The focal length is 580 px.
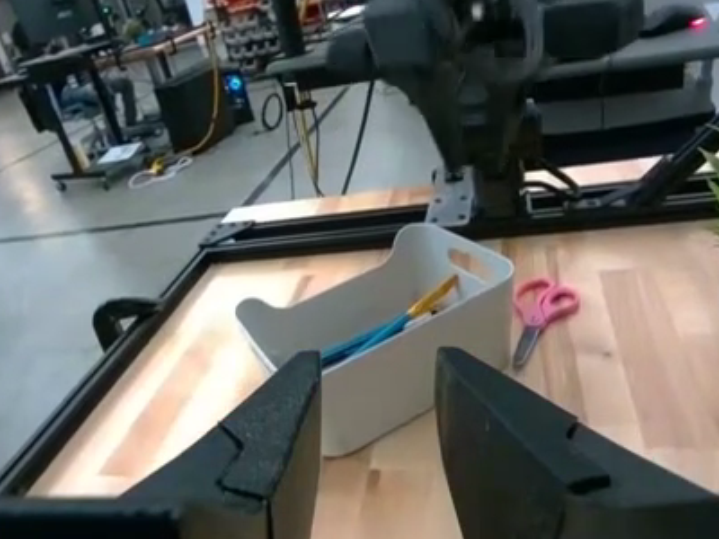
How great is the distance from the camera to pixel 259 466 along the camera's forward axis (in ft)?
0.207

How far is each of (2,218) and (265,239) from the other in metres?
4.759

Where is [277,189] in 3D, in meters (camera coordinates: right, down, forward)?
(-0.555, -0.536, 3.893)

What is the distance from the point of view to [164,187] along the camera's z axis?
4458 millimetres

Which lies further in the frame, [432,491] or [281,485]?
[432,491]

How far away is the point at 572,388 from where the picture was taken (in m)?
0.432

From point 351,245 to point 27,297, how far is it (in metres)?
3.123

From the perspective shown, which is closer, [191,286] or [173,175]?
[191,286]

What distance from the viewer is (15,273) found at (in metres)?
3.543

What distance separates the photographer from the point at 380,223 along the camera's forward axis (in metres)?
0.737

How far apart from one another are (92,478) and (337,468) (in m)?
0.200

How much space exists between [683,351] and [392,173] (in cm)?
300.8

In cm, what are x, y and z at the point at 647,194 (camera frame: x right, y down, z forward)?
(29.4, -7.6, 61.0)

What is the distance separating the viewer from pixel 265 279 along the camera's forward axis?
2.250ft

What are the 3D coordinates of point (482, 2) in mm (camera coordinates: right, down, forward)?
(68, -149, 328)

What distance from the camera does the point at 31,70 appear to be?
403.5cm

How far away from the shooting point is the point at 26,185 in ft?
16.765

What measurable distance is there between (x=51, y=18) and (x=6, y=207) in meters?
1.721

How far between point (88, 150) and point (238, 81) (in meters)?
1.552

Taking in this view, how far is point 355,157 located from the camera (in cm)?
347.7

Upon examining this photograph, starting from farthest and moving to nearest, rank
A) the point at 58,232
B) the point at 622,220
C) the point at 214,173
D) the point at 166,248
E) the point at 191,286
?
the point at 214,173 → the point at 58,232 → the point at 166,248 → the point at 191,286 → the point at 622,220

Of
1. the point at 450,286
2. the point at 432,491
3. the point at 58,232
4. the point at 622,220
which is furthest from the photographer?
the point at 58,232

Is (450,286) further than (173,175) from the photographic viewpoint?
No
